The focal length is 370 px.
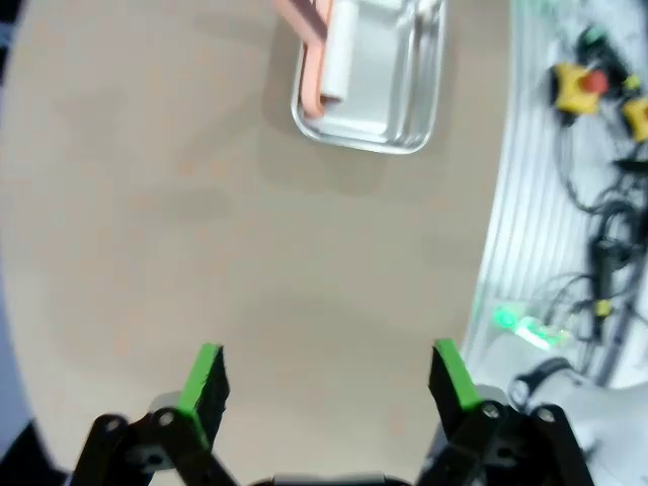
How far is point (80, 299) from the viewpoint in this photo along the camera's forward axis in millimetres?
358

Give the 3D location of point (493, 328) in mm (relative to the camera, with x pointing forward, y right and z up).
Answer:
(603, 306, -143)

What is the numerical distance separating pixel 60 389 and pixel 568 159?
0.90m

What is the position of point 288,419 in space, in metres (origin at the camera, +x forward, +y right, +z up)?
(0.429, -0.044, -0.216)

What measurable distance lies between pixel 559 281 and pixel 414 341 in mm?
403

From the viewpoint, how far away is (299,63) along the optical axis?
301mm

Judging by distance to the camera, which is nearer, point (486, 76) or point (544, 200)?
point (486, 76)

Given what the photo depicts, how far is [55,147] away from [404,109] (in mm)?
378

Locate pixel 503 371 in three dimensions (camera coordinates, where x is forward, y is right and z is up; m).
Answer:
(0.560, 0.312, -0.211)

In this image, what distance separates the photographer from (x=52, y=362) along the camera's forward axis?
37.1 centimetres

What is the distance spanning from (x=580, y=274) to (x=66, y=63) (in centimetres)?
90.6

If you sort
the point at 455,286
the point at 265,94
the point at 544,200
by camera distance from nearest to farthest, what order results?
the point at 265,94 → the point at 455,286 → the point at 544,200

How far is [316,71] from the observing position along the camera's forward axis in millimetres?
278

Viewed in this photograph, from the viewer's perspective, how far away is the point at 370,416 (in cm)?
44.4

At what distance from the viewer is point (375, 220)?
0.38 metres

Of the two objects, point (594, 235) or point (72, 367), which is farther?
point (594, 235)

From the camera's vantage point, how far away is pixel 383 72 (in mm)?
348

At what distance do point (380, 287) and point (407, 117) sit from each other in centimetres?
18.3

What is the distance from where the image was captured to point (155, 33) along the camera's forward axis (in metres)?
0.30

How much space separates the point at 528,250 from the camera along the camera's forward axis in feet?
1.92

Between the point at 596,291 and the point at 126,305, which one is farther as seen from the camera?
the point at 596,291

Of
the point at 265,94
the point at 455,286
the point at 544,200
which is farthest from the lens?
the point at 544,200

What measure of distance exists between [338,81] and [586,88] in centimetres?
45.8
